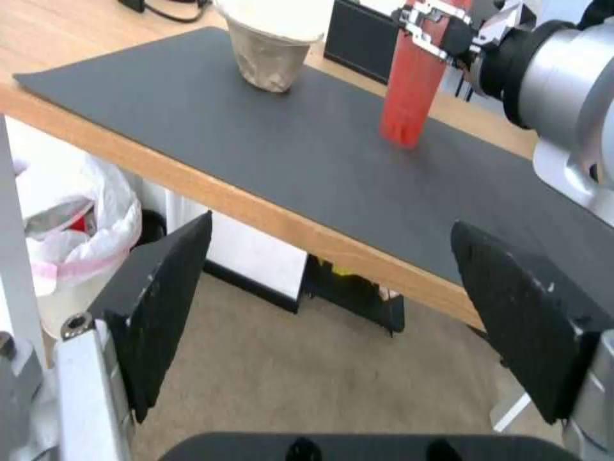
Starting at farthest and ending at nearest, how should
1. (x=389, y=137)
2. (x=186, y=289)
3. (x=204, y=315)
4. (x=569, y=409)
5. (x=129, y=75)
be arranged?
(x=204, y=315), (x=389, y=137), (x=129, y=75), (x=186, y=289), (x=569, y=409)

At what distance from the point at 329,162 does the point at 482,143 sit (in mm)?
359

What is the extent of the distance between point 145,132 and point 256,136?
11.0cm

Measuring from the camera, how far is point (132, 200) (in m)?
0.940

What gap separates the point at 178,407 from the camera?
35.96 inches

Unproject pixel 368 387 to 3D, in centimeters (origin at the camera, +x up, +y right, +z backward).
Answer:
(-41.9, 22.3, -111.3)

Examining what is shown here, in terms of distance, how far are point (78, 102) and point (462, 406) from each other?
4.361 feet

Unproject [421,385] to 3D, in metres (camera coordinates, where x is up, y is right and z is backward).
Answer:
(-0.438, 0.439, -1.179)

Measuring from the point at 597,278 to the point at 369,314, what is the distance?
3.289 feet

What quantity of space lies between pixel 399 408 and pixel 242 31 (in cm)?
105.2

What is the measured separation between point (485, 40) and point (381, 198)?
144 mm

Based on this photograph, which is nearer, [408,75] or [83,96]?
[83,96]

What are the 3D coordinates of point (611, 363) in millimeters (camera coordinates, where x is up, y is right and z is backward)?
(-22, 67, -68)

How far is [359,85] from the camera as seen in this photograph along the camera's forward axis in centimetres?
60.3

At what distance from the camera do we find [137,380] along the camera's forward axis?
3.20 inches

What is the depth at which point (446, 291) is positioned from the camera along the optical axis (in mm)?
262

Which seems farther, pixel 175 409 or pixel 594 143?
pixel 175 409

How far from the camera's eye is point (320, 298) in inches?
52.87

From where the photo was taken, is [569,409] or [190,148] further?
[190,148]

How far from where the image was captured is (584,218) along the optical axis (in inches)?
16.98

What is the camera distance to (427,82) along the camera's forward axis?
389 millimetres

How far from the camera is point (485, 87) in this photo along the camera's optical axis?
0.298 metres

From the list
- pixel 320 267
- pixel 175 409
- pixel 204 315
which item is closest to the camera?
pixel 175 409
